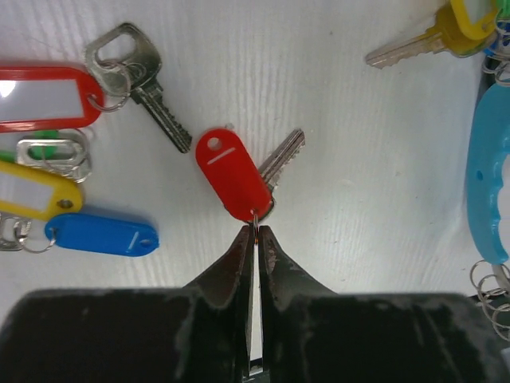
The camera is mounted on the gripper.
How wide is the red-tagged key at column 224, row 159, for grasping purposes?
~2.1 cm
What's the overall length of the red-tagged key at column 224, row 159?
~4.6 cm
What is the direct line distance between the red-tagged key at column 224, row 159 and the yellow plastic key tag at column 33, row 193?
~7.7 cm
